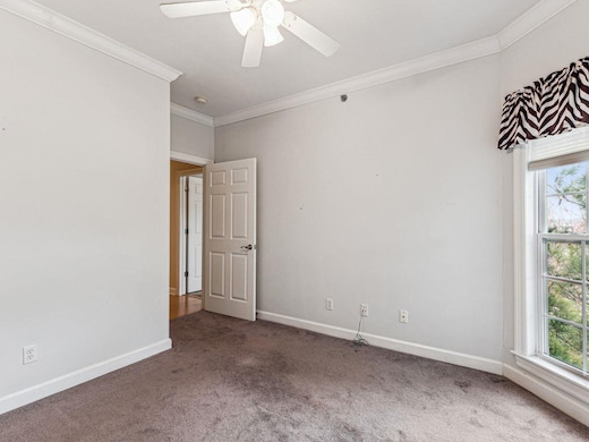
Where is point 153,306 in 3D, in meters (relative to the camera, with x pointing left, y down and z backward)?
(1.27, 0.78, -2.87)

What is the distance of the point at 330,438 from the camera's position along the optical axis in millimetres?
1690

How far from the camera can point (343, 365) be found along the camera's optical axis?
2.55 metres

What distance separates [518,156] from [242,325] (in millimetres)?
3136

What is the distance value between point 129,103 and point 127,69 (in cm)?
28

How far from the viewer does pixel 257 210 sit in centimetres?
389

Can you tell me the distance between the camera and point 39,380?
217 cm

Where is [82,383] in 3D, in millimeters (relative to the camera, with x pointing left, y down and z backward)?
(1560, 1203, -2356)

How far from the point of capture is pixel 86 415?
1972mm

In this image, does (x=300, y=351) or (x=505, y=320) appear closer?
(x=505, y=320)

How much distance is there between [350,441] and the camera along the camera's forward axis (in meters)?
1.66

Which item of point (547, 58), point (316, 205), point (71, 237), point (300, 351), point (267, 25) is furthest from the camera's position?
point (316, 205)

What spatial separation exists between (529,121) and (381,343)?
2182 mm

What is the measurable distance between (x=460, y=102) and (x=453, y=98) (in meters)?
0.07

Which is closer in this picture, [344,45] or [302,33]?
[302,33]

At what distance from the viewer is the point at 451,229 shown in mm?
2521

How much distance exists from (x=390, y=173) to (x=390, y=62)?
0.98 m

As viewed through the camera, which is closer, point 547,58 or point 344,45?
point 547,58

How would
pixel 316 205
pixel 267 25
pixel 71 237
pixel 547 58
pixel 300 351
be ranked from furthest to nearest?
pixel 316 205
pixel 300 351
pixel 71 237
pixel 547 58
pixel 267 25

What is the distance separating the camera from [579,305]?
1.84m

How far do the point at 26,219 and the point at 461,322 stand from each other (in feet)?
10.8

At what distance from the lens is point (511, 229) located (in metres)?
2.20

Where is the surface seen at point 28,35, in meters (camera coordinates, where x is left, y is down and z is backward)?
(1.76, -1.23, -2.19)
